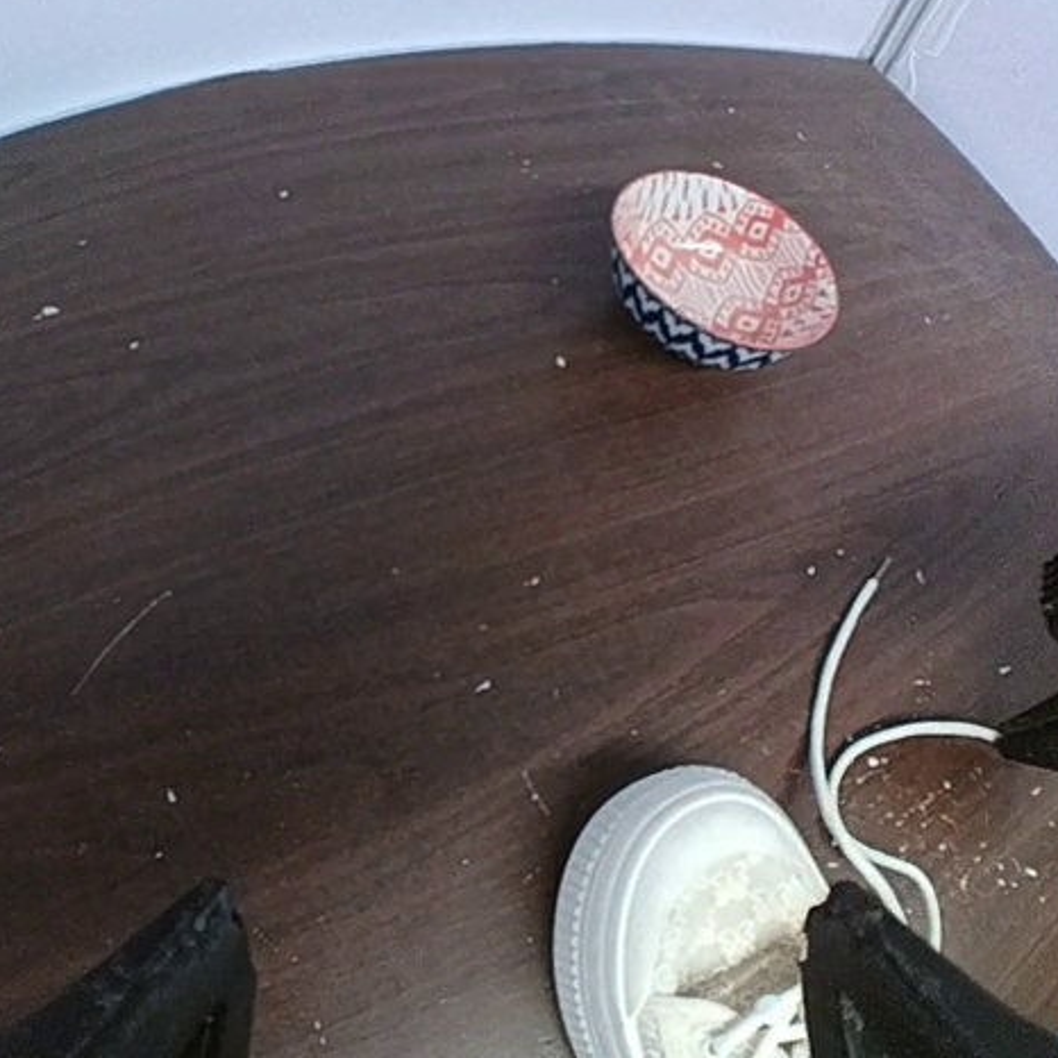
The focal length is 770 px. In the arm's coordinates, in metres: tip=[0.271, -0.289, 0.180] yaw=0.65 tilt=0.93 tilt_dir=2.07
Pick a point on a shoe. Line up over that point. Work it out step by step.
Shoe: pixel (691, 882)
Where the gripper would land: (429, 919)
Error right in the image ≈ 0.075 m
Error up in the image ≈ 0.011 m
Image right, in the arm's axes = (cos(yaw), sin(yaw)) = (cos(0.65), sin(0.65)) = (0.796, 0.605)
Image up, in the arm's axes = (-sin(yaw), cos(yaw)) = (-0.605, 0.796)
Move = error right × image right + error up × image up = 0.075 × (0.796, 0.605) + 0.011 × (-0.605, 0.796) = (0.053, 0.054) m
Target = tip + move = (0.271, -0.289) + (0.053, 0.054) = (0.324, -0.235) m
Distance to move = √(0.053² + 0.054²) = 0.076 m
Lined up before the move (within 0.02 m)? 0.076 ≥ 0.02, so no
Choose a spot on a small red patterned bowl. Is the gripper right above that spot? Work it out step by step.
Small red patterned bowl: pixel (720, 275)
Where the gripper would land: (429, 919)
Error right in the image ≈ 0.134 m
Error up in the image ≈ 0.308 m
Image right, in the arm's axes = (cos(yaw), sin(yaw)) = (cos(0.65), sin(0.65)) = (0.796, 0.605)
Image up, in the arm's axes = (-sin(yaw), cos(yaw)) = (-0.605, 0.796)
Move = error right × image right + error up × image up = 0.134 × (0.796, 0.605) + 0.308 × (-0.605, 0.796) = (-0.080, 0.326) m
Target = tip + move = (0.271, -0.289) + (-0.080, 0.326) = (0.191, 0.037) m
Distance to move = √((-0.080)² + 0.326²) = 0.336 m
Lined up (within 0.02 m)? 0.336 ≥ 0.02, so no
